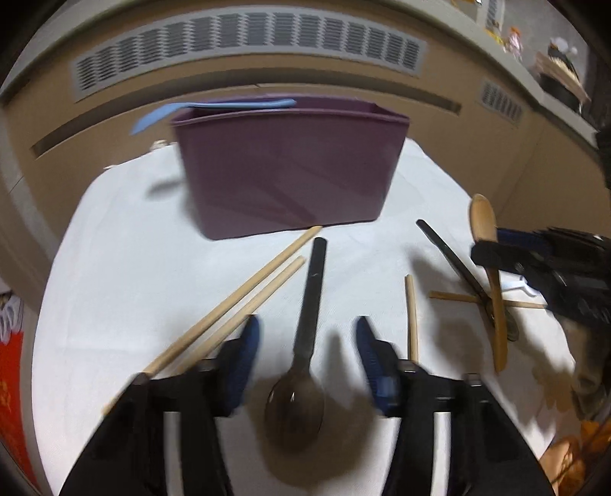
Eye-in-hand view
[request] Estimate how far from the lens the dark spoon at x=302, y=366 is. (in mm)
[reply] That's 132 mm.
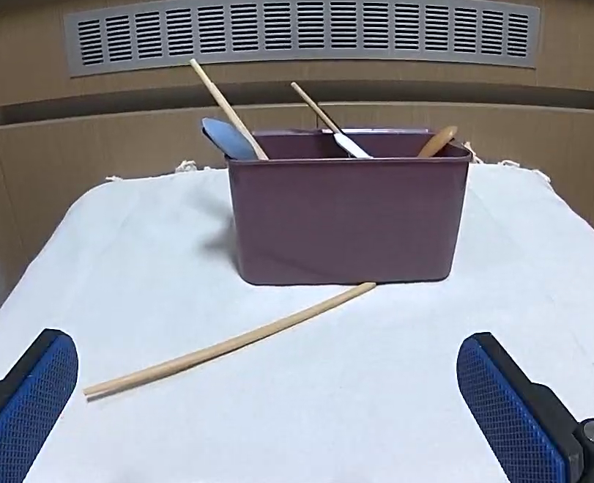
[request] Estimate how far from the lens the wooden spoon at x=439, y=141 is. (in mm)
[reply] That's 355 mm.
